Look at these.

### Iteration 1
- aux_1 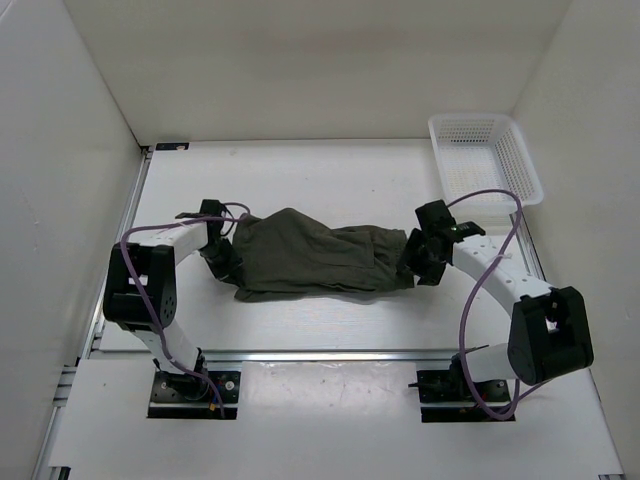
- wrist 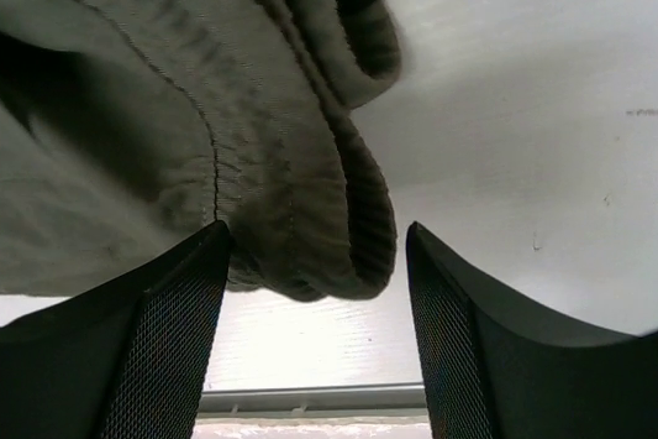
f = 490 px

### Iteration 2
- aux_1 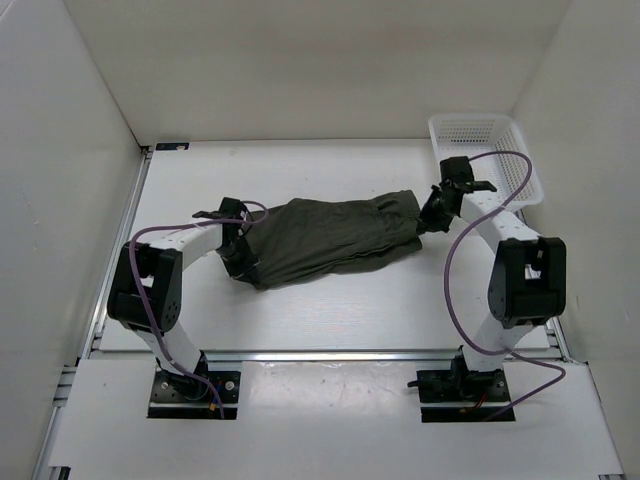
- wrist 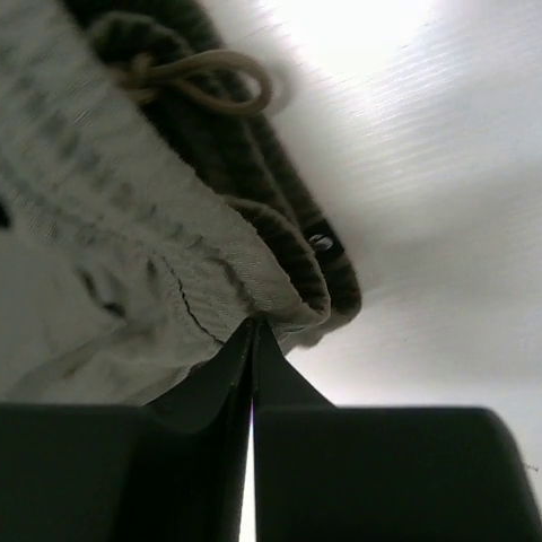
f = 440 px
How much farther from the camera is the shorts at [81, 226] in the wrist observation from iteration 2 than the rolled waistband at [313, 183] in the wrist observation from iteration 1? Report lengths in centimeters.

4.9cm

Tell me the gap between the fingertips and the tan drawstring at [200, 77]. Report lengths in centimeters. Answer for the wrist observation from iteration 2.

approximately 10.1cm

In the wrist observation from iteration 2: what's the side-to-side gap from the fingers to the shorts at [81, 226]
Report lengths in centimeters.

left: 8.0cm

